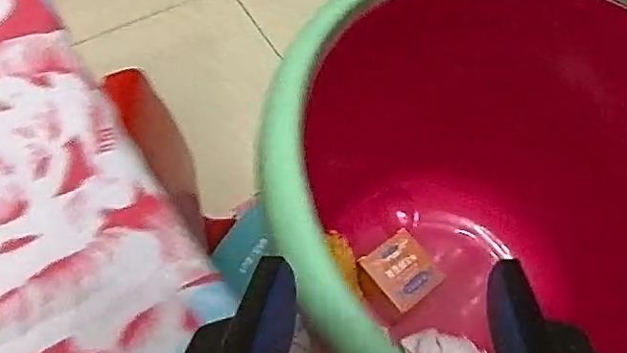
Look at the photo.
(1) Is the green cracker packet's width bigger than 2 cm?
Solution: not in frame
(2) Find the small orange packet. Give the pixel, then the depth in centimetres.
Solution: (402, 269), 40.4 cm
